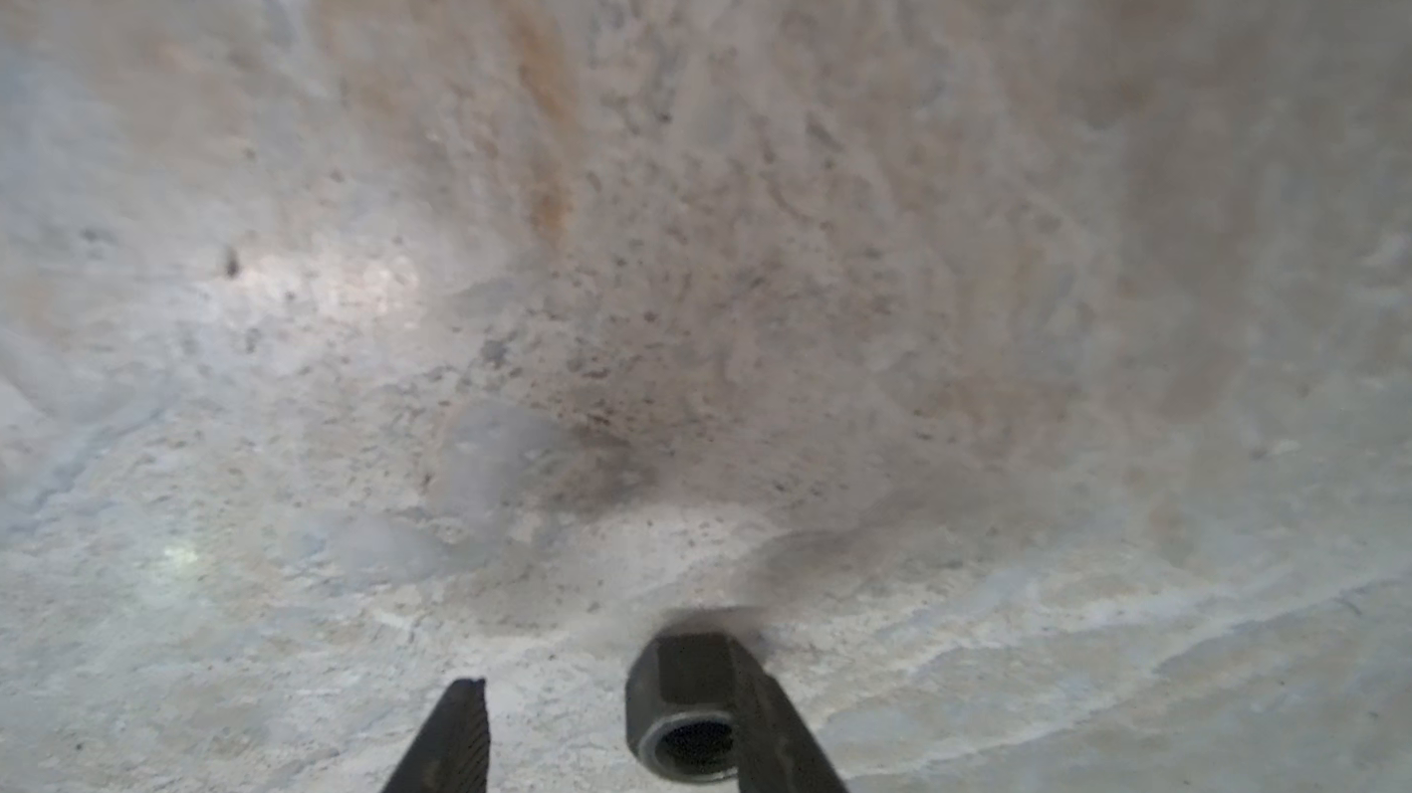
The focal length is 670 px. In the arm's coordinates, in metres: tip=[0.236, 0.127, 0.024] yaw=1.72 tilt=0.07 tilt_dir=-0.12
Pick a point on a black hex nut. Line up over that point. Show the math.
Black hex nut: pixel (686, 709)
Spot straight below the gripper: (602, 631)
Gap right in the picture ≈ 0.013 m
Gap up in the picture ≈ -0.003 m
Picture right, in the arm's axes = (cos(yaw), sin(yaw)) = (cos(1.72), sin(1.72)) = (-0.149, 0.989)
Picture up, in the arm's axes = (-sin(yaw), cos(yaw)) = (-0.989, -0.149)
Move = gap right · picture right + gap up · picture up = 0.013 · (-0.149, 0.989) + (-0.003) · (-0.989, -0.149) = (0.001, 0.013) m
Target = tip + move = (0.236, 0.127) + (0.001, 0.013) = (0.237, 0.140) m
Distance to move = √(0.001² + 0.013²) = 0.013 m
Already lined up (within 0.02 m)? 0.013 < 0.02, so yes
